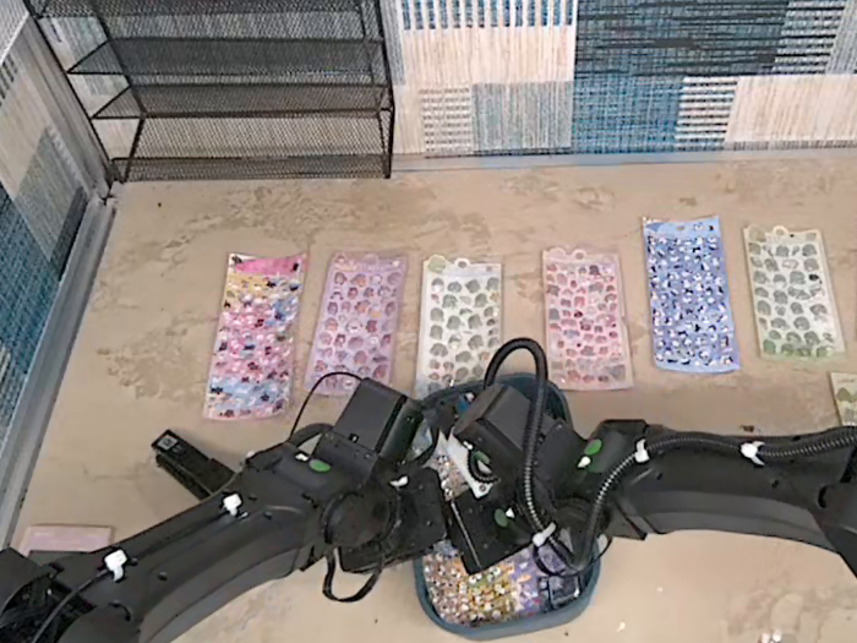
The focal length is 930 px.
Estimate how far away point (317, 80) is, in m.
1.168
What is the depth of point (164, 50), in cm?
112.2
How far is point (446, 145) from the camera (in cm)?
125.2
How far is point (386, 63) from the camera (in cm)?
110.9
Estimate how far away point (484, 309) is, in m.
1.080
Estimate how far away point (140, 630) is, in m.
0.476
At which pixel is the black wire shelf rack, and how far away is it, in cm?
(191, 39), 112.1 cm
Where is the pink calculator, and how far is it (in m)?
(34, 535), 0.900 m
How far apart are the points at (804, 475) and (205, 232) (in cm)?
84.5
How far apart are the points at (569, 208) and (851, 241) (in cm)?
34.9
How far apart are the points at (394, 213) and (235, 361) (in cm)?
27.6
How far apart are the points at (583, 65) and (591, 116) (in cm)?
8.7
